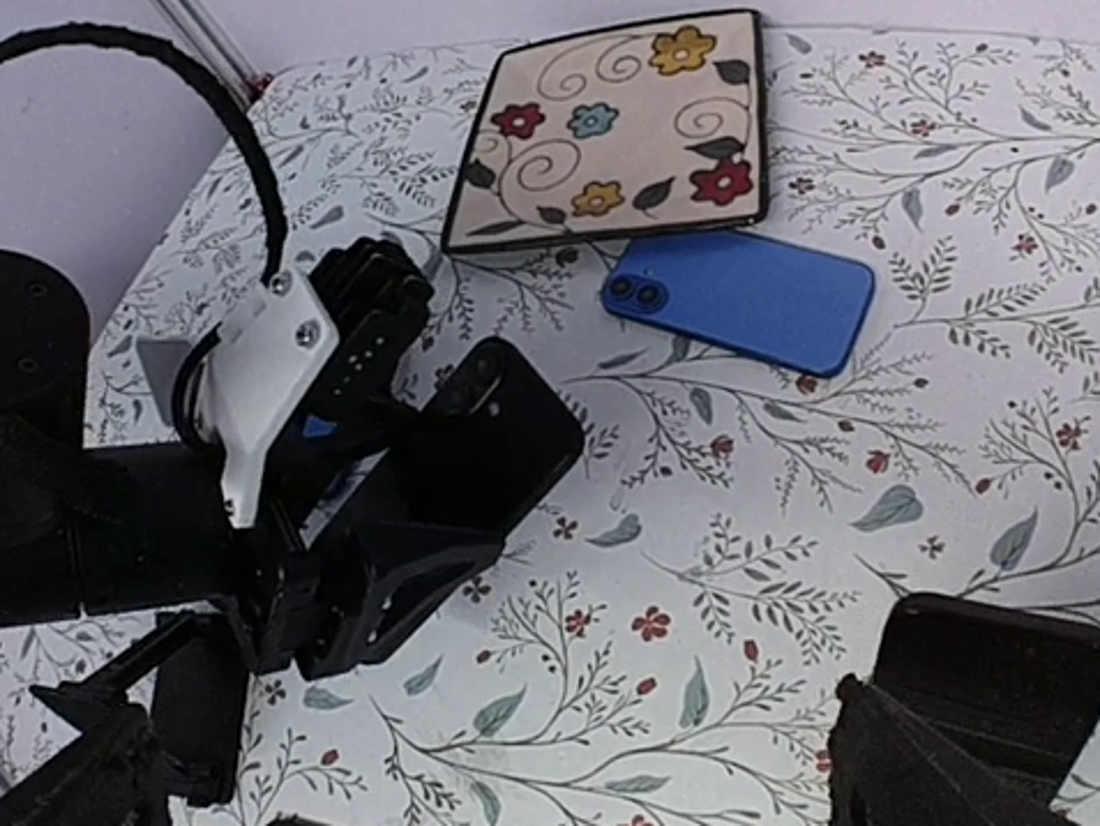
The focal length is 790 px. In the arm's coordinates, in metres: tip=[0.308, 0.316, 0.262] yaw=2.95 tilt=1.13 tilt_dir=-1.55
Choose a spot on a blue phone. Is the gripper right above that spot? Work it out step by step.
Blue phone: pixel (785, 305)
Spot straight below the gripper: (743, 804)
Offset right in the picture ~ 0.063 m
Offset up in the picture ~ 0.237 m
Picture right, in the arm's axes = (cos(yaw), sin(yaw)) = (cos(2.95), sin(2.95)) = (-0.982, 0.190)
Picture up, in the arm's axes = (-sin(yaw), cos(yaw)) = (-0.190, -0.982)
Move = offset right * picture right + offset up * picture up = 0.063 * (-0.982, 0.190) + 0.237 * (-0.190, -0.982) = (-0.107, -0.221) m
Target = tip + move = (0.308, 0.316) + (-0.107, -0.221) = (0.201, 0.095) m
Distance to move = sqrt((-0.107)**2 + (-0.221)**2) = 0.246 m
Lined up (within 0.02 m)? 0.246 >= 0.02, so no
